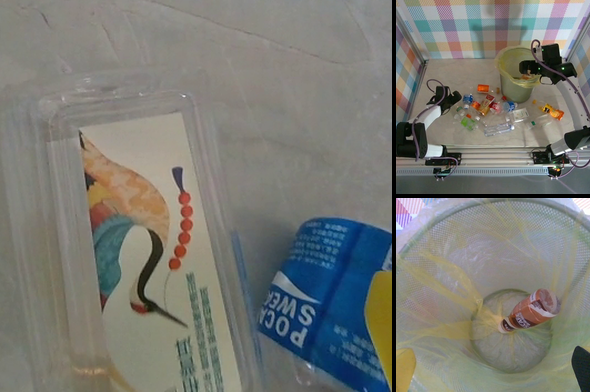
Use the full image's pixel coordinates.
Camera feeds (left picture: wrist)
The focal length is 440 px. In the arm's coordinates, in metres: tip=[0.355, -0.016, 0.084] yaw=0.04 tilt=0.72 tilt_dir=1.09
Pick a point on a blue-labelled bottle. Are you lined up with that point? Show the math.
Blue-labelled bottle: pixel (335, 296)
Going straight down, the gripper lands at: (146, 291)
Error right in the image ≈ 0.068 m
Error up in the image ≈ -0.009 m
Image right, in the arm's axes = (cos(yaw), sin(yaw)) = (cos(0.04), sin(0.04)) = (0.999, 0.040)
Image up, in the arm's axes = (-sin(yaw), cos(yaw)) = (-0.040, 0.999)
Move = error right × image right + error up × image up = 0.068 × (0.999, 0.040) + (-0.009) × (-0.040, 0.999) = (0.068, -0.006) m
Target = tip + move = (0.355, -0.016) + (0.068, -0.006) = (0.423, -0.022) m
Distance to move = √(0.068² + (-0.006)²) = 0.068 m
Lined up (within 0.02 m)? 0.068 ≥ 0.02, so no
